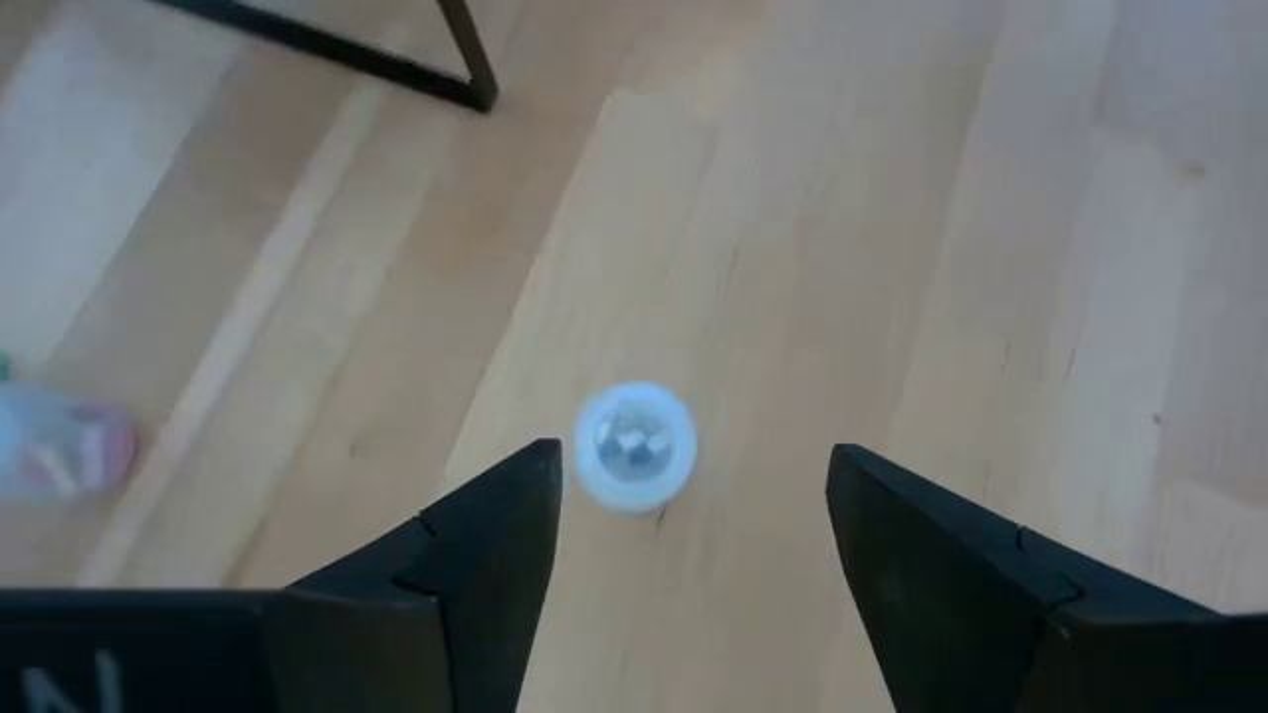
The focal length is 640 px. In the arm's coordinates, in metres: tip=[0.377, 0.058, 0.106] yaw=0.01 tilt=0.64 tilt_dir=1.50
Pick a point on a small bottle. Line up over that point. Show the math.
Small bottle: at (68, 438)
Spot straight below the gripper: (669, 500)
Offset right in the picture ≈ -0.179 m
Offset up in the picture ≈ 0.021 m
Picture right, in the arm's axes = (cos(yaw), sin(yaw)) = (cos(0.01), sin(0.01)) = (1.000, 0.010)
Picture up, in the arm's axes = (-sin(yaw), cos(yaw)) = (-0.010, 1.000)
Move = offset right × picture right + offset up × picture up = -0.179 × (1.000, 0.010) + 0.021 × (-0.010, 1.000) = (-0.179, 0.019) m
Target = tip + move = (0.377, 0.058) + (-0.179, 0.019) = (0.198, 0.077) m
Length of the move = √((-0.179)² + 0.019²) = 0.180 m
Lined up to begin with (within 0.02 m)? 0.180 ≥ 0.02, so no
